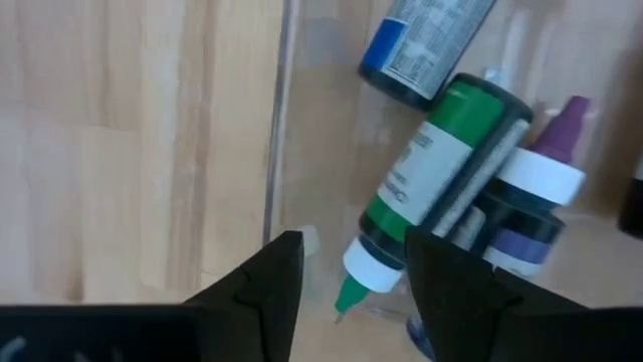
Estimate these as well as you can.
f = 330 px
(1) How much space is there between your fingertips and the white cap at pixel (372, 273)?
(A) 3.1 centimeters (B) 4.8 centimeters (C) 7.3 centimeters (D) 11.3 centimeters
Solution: A
